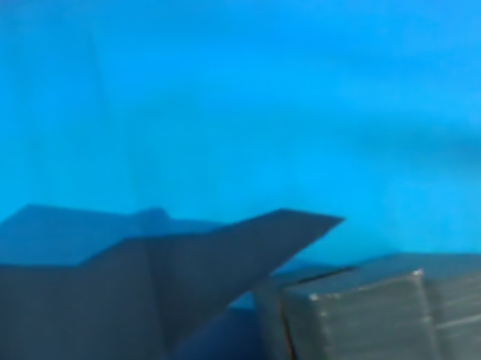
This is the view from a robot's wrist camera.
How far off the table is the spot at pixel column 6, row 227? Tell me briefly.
It's 0.0 in up.
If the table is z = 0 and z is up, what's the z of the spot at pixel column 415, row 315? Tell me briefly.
It's 5.9 in up.
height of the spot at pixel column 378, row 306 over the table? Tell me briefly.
Its height is 5.9 in.
